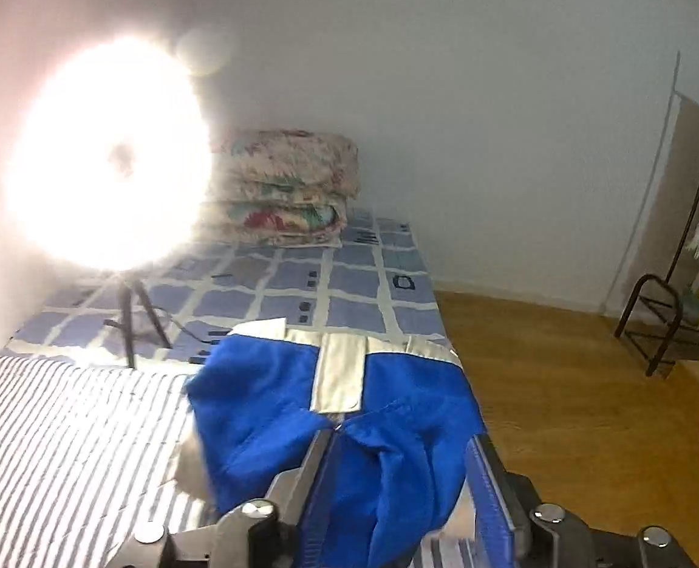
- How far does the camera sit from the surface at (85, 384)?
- 52.6 centimetres
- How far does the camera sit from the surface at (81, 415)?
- 46.6 centimetres
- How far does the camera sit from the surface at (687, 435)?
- 94.3 centimetres
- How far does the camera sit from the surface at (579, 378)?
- 126.8 centimetres
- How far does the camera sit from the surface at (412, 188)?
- 165.4 centimetres
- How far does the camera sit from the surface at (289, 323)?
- 78.2 centimetres
